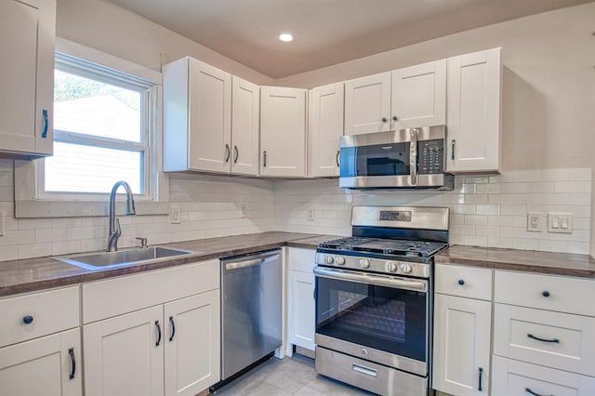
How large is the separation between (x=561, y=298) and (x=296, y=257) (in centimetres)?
163

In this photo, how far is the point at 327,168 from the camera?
112 inches

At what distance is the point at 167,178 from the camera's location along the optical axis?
2.53m

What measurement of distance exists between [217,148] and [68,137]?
0.91 metres

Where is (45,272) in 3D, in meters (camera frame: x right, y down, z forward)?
(-1.11, 0.33, 1.51)

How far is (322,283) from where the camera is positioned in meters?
2.40

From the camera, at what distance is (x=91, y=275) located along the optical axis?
1525 millimetres

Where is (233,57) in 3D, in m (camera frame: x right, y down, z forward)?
(-0.56, -1.25, 3.03)

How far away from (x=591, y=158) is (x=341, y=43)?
1875 millimetres

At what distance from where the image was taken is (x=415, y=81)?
243 cm

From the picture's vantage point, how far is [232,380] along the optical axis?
235 cm

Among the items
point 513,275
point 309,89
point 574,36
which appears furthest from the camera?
point 309,89

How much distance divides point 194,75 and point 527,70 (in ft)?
7.46

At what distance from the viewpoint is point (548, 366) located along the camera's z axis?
5.79 feet

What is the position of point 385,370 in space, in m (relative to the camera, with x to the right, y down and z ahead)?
(0.54, 1.07, 2.12)

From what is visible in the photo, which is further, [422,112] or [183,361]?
[422,112]

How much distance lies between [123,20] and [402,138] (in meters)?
2.04

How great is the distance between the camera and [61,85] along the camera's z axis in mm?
2037

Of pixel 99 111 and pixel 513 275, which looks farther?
pixel 99 111

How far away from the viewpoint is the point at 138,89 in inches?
95.8

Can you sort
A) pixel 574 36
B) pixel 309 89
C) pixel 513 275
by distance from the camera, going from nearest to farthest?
pixel 513 275 → pixel 574 36 → pixel 309 89

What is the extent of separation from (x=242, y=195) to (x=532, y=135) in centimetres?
230

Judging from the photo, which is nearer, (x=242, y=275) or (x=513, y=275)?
(x=513, y=275)
